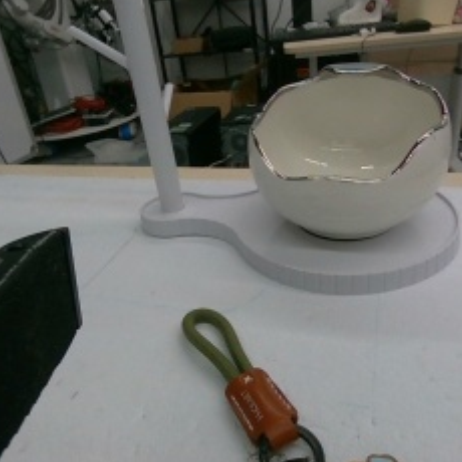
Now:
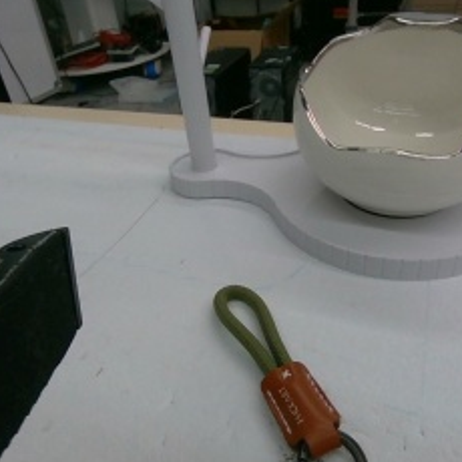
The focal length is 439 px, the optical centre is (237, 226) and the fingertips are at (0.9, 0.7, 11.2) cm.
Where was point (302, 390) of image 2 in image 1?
[262, 392]
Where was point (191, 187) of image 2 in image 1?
[161, 227]
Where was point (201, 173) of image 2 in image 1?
[170, 214]
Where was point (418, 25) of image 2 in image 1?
[351, 73]
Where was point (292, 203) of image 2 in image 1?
[253, 235]
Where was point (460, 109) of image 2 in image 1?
[394, 143]
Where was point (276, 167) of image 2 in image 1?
[238, 205]
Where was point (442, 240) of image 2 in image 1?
[388, 256]
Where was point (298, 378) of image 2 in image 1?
[258, 382]
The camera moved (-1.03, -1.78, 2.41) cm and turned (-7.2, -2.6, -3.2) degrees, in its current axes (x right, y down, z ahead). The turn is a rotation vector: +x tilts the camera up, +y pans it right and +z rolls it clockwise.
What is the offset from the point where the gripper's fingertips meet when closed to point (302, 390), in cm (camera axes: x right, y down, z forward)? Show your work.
Match in image 1: (262, 392)
Lens distortion: small
Without the rotation = (262, 392) rotated by (7.2, 2.6, 3.2) degrees = (273, 334)
Parallax in y = 334 - 390 = -56 px
Pixels from centre = 334 - 226 = 108 px
Depth = (focal length × move down - pixels from centre × move ahead) / parallax = (439 × (-1.78) - 108 × 2.41) / (-56) = (-781.42 - 260.28) / (-56) = -1041.7 / (-56) = 18.6 cm
Right of the camera = (x - centre x) × depth / focal length = (302 - 237) × 18.6 / 439 = 2.8 cm
Down from the camera = (y - centre y) × depth / focal length = (390 - 226) × 18.6 / 439 = 6.9 cm
Offset = (right, down, depth) - fingertips = (2.8, 6.9, 18.6) - (0.9, 0.7, 11.2) = (1.9, 6.2, 7.4) cm
Between the fingers? no
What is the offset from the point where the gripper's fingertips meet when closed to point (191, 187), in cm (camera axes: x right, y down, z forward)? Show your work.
Match in image 1: (161, 227)
Lens distortion: small
Without the rotation = (161, 227) rotated by (7.2, 2.6, 3.2) degrees = (182, 168)
Parallax in y = 168 - 187 = -19 px
Pixels from centre = 168 - 226 = -58 px
Depth = (focal length × move down - pixels from centre × move ahead) / parallax = (439 × (-1.78) - (-58) × 2.41) / (-19) = (-781.42 - (-139.78)) / (-19) = -641.64 / (-19) = 33.8 cm
Right of the camera = (x - centre x) × depth / focal length = (191 - 237) × 33.8 / 439 = -3.5 cm
Down from the camera = (y - centre y) × depth / focal length = (187 - 226) × 33.8 / 439 = -3.0 cm
Offset = (right, down, depth) - fingertips = (-3.5, -3.0, 33.8) - (0.9, 0.7, 11.2) = (-4.4, -3.7, 22.6) cm
Between the fingers? no
